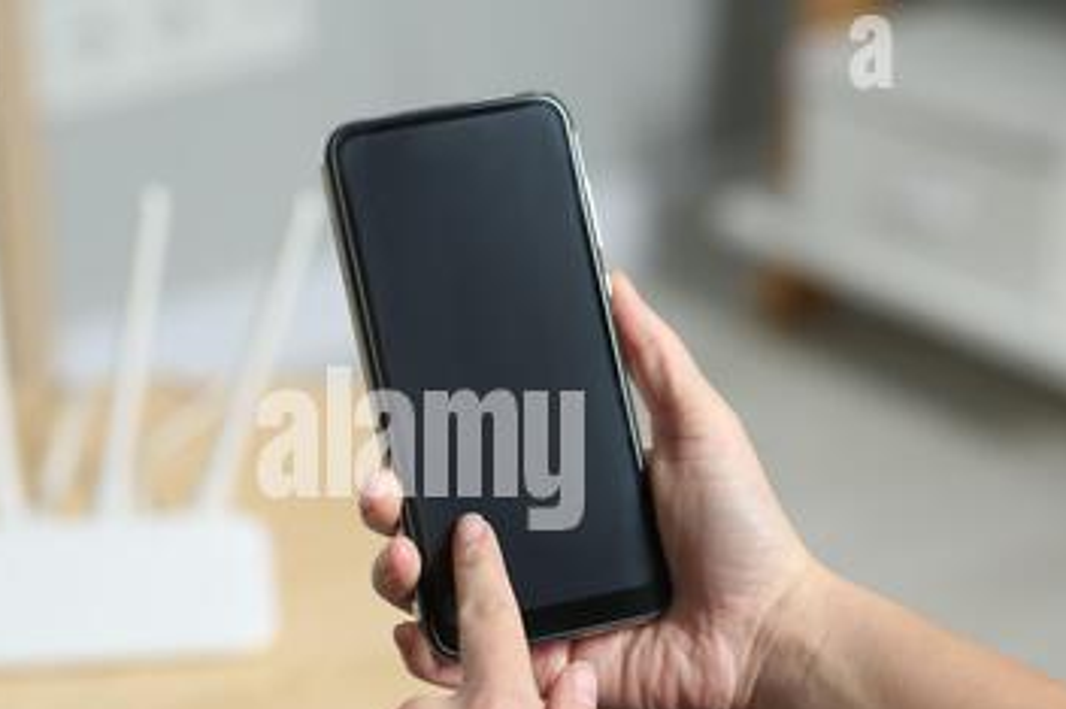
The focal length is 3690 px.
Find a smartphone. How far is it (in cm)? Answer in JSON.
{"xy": [495, 356], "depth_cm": 113.9}
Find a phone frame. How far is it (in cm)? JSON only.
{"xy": [377, 377], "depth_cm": 112.8}
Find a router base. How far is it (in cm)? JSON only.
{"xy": [52, 595], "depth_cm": 151.2}
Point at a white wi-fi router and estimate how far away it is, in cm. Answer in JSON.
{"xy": [37, 549], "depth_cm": 154.0}
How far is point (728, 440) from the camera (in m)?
1.172
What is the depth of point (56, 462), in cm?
161.0
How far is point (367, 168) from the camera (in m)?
1.130
